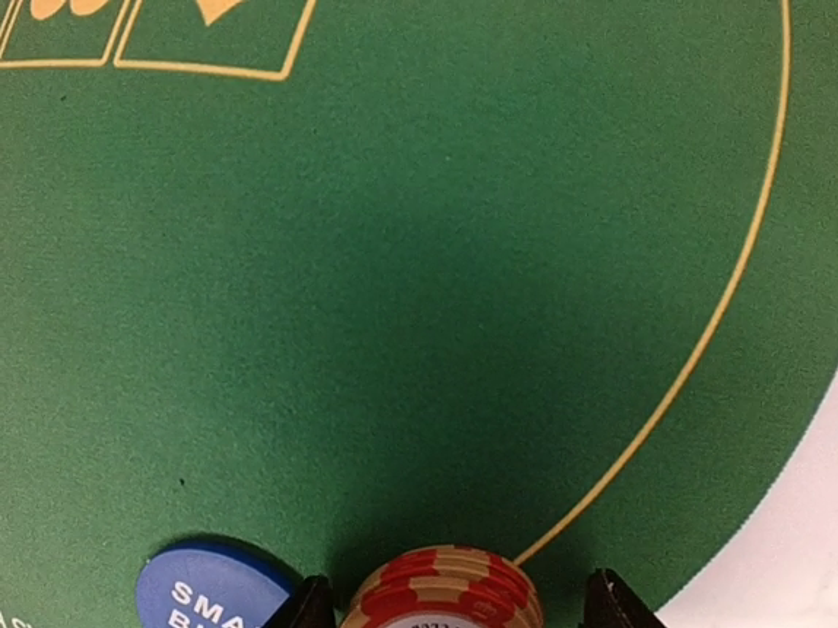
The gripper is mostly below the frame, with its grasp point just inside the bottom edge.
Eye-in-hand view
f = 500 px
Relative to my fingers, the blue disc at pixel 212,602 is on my left.
